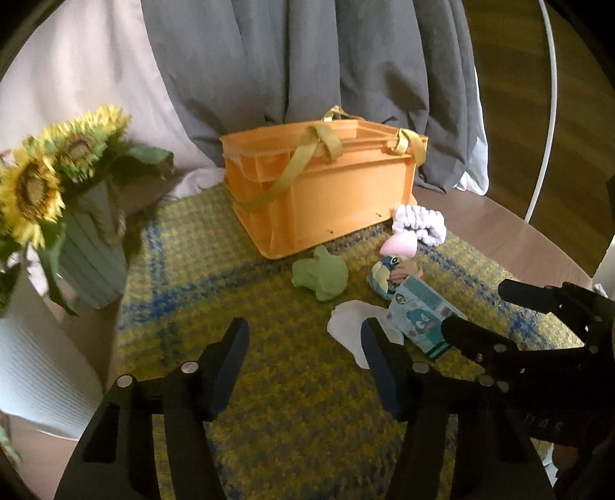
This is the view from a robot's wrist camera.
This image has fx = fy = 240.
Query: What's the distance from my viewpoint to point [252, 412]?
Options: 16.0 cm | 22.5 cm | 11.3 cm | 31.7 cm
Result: 16.0 cm
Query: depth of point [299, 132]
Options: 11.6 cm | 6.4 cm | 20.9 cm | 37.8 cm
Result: 37.8 cm
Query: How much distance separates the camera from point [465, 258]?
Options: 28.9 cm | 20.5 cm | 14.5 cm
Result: 28.9 cm
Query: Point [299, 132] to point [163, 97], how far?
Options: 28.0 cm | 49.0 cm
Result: 28.0 cm
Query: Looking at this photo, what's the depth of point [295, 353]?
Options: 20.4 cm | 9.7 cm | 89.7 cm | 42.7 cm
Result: 20.4 cm
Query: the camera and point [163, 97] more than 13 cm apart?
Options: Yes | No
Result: Yes
